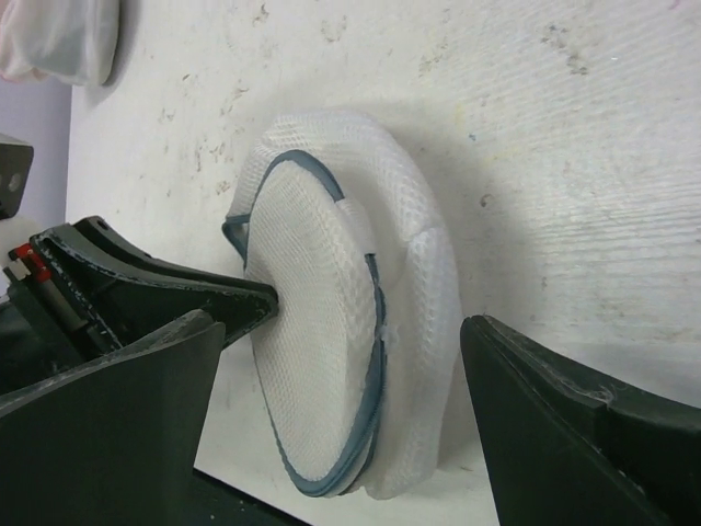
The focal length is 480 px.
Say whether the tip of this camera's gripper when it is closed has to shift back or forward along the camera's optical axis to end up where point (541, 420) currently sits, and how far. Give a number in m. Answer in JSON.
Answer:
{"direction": "back", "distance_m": 0.059}

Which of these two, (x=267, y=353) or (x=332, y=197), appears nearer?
(x=332, y=197)

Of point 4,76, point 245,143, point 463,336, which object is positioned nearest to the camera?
point 463,336

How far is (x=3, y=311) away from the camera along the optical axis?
250 mm

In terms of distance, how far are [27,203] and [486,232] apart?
749mm

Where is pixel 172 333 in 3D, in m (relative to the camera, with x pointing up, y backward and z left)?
(-0.018, -0.119, 0.045)

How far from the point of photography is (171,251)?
441 millimetres

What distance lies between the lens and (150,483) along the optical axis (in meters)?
0.100

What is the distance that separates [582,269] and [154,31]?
19.96 inches

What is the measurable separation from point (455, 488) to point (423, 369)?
2.92 inches

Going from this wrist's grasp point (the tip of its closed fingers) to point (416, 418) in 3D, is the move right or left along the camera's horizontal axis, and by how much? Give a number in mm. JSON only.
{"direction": "right", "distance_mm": 30}

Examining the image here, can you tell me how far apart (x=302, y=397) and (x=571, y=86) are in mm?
185

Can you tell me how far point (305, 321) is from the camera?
24.0 centimetres

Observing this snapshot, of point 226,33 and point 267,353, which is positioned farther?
point 226,33

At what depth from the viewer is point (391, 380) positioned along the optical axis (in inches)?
7.22

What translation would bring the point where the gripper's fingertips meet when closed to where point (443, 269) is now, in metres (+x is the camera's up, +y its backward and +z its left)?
(0.016, -0.030, -0.039)

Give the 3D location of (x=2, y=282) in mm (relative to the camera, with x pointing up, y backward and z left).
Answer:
(-28, -683, 507)

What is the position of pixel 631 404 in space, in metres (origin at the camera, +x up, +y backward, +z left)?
(-0.022, -0.074, -0.044)

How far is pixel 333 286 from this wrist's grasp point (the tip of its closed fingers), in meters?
0.049

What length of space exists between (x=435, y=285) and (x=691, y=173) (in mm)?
94

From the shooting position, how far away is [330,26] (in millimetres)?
298

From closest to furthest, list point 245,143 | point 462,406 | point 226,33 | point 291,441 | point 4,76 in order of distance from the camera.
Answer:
point 462,406, point 291,441, point 245,143, point 226,33, point 4,76

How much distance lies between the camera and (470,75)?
0.224 meters

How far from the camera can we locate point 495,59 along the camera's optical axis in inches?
8.45

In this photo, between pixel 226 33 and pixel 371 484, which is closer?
pixel 371 484

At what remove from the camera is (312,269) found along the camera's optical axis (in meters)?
0.222

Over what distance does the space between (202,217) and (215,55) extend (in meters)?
0.140
